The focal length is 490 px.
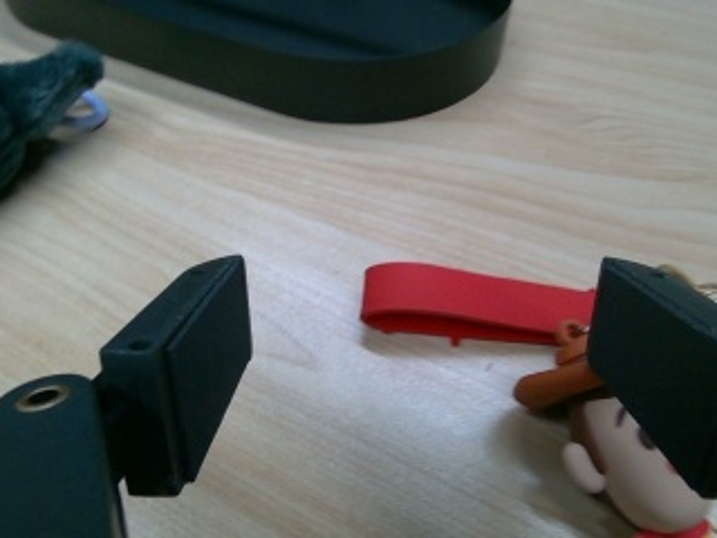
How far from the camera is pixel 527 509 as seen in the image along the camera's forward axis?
0.116 meters

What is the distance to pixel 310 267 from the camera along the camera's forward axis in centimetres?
16.3

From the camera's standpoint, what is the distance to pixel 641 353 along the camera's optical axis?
0.078 metres

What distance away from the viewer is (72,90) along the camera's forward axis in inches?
7.34

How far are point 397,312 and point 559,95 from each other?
150 mm

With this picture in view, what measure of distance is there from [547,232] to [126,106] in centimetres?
18.7

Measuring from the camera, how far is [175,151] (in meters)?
0.201

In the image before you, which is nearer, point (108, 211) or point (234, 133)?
point (108, 211)

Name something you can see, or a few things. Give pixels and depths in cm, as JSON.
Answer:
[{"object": "strap", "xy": [478, 303], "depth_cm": 13.8}]

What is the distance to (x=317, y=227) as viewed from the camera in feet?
0.570

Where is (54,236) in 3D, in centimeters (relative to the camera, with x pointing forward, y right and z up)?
(17.4, -10.6, 1.1)

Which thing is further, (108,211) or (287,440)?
(108,211)

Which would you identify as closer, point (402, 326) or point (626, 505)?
point (626, 505)

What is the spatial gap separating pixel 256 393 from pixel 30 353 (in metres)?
0.069

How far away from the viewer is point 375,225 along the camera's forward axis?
6.84 inches

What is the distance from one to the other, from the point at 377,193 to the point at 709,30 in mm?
225

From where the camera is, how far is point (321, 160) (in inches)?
7.69

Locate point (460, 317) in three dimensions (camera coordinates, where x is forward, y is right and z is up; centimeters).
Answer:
(13.6, 2.9, -1.4)
